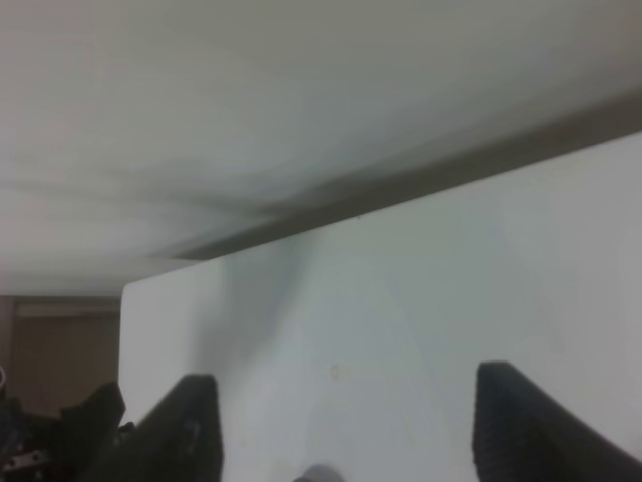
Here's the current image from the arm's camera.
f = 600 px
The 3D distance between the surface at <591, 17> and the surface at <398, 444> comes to twenty-three centimetres.
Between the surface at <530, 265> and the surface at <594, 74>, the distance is nine centimetres.
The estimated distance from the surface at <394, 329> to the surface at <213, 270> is twenty-nine centimetres.
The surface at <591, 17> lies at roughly twenty-two centimetres from the camera.
